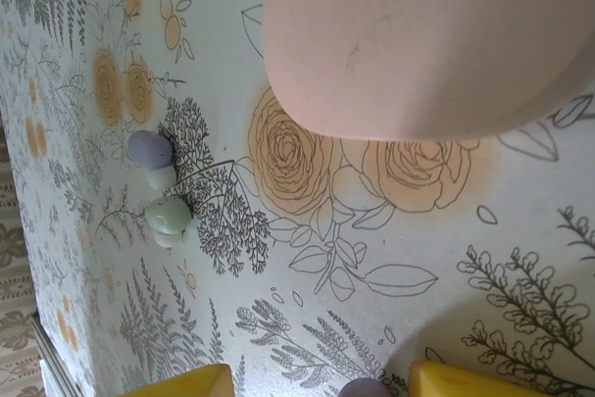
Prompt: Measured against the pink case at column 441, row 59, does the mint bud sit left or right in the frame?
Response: Left

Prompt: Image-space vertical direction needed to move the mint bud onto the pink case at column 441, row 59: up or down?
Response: Up

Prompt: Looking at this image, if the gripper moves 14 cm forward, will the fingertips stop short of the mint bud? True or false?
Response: False

